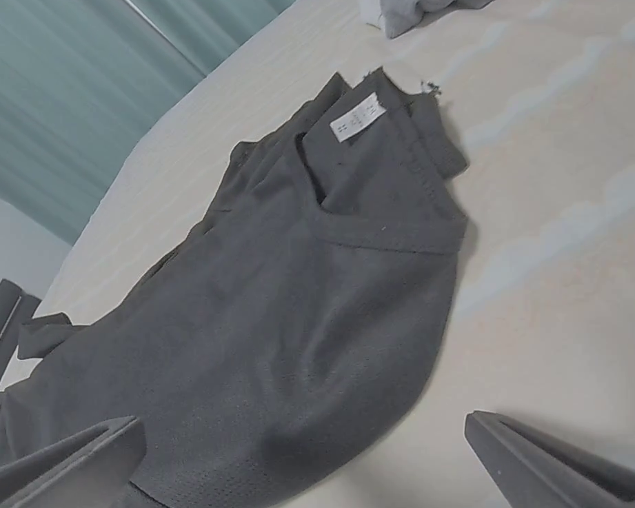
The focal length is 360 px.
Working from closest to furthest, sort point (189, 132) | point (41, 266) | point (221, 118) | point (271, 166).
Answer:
point (271, 166)
point (221, 118)
point (189, 132)
point (41, 266)

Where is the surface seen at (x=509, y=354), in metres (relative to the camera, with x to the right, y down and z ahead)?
(0.062, 0.032, 0.106)

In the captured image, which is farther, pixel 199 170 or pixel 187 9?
pixel 187 9

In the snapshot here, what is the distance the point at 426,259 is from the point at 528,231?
0.041 meters

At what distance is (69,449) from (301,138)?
0.214 m

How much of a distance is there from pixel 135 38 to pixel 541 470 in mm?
1762

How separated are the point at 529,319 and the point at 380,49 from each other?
0.285 meters

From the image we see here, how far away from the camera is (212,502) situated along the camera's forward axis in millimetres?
118

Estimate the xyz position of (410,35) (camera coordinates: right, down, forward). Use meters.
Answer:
(0.085, -0.192, 0.282)

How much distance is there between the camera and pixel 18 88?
134.4 cm

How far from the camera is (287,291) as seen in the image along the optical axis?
0.172m

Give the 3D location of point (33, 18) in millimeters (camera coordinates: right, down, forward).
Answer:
(-1258, -1055, 1119)

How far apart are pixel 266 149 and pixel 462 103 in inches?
6.69

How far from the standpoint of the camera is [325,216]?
17.6 centimetres

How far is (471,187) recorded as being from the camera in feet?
0.504

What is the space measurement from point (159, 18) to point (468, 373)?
1663 millimetres

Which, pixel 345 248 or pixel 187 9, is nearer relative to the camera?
pixel 345 248

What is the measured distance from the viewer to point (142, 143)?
3.783 ft

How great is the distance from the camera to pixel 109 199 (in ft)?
2.938

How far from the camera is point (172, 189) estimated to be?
1.548ft

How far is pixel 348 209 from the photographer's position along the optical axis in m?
0.180

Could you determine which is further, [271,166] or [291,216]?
[271,166]

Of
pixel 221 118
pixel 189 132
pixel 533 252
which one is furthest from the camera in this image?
pixel 189 132
